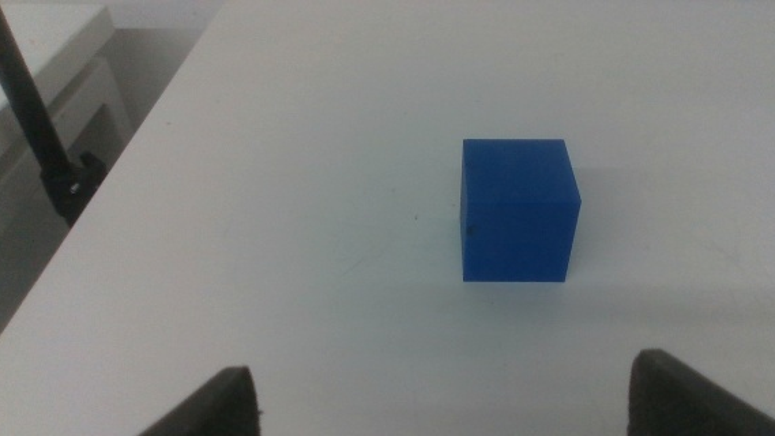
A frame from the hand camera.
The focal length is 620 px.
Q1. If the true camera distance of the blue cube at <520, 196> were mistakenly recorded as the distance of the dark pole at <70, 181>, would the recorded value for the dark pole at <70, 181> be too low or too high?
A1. too low

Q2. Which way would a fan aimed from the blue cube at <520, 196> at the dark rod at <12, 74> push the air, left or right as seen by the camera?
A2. left

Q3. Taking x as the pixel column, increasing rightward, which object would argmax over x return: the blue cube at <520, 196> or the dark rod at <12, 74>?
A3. the blue cube

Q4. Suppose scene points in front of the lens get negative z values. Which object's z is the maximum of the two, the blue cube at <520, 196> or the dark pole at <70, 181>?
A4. the blue cube

